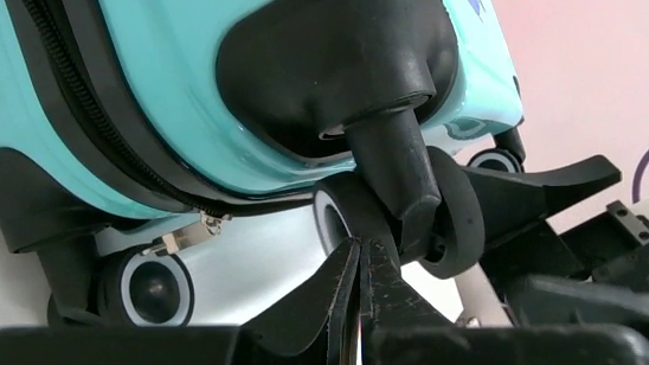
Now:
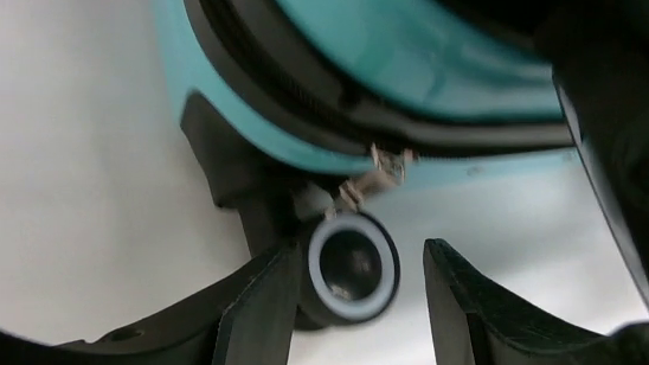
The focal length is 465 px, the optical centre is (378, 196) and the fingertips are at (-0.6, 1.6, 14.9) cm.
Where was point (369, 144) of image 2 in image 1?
[199, 209]
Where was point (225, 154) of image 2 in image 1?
[33, 203]
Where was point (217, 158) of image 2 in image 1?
[24, 206]
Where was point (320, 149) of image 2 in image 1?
[138, 203]
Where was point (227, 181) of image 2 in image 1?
[35, 231]
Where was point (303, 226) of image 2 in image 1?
[107, 262]
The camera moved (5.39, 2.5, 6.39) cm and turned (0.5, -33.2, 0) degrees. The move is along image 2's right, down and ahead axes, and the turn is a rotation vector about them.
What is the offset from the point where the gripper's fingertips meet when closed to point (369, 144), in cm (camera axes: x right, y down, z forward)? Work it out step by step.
Match in image 1: (199, 209)
Lens distortion: small
Without the rotation = (199, 209) rotated by (-0.5, 33.2, 0) degrees = (478, 212)
Parallax in x = 478 − 369 = 109 px
Pixels from centre = 478 − 378 = 100 px
Depth = (focal length × move right − pixels from centre × move ahead) / parallax = (465 × 5.39 − 100 × 6.39) / 109 = (2506.35 − 639) / 109 = 1867.35 / 109 = 17.1 cm
Right of the camera = (x − centre x) × depth / focal length = (369 − 378) × 17.1 / 465 = -0.3 cm
Down from the camera = (y − centre y) × depth / focal length = (144 − 196) × 17.1 / 465 = -1.9 cm
From the fingertips = (right, down, depth) − fingertips = (-0.3, -1.9, 17.1) − (-0.6, 1.6, 14.9) = (0.3, -3.5, 2.2) cm
Between the fingers? no
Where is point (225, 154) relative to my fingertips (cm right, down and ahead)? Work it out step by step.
Match in image 1: (33, 203)
Lens distortion: small
Without the rotation = (33, 203) rotated by (-0.5, 33.2, 0) degrees = (351, 205)
Parallax in x = 351 − 225 = 126 px
Pixels from centre = 351 − 378 = -27 px
Depth = (focal length × move right − pixels from centre × move ahead) / parallax = (465 × 5.39 − (-27) × 6.39) / 126 = (2506.35 − (-172.53)) / 126 = 2678.88 / 126 = 21.3 cm
Right of the camera = (x − centre x) × depth / focal length = (225 − 378) × 21.3 / 465 = -7.0 cm
Down from the camera = (y − centre y) × depth / focal length = (154 − 196) × 21.3 / 465 = -1.9 cm
From the fingertips = (right, down, depth) − fingertips = (-7.0, -1.9, 21.3) − (-0.6, 1.6, 14.9) = (-6.4, -3.5, 6.4) cm
Between the fingers? no
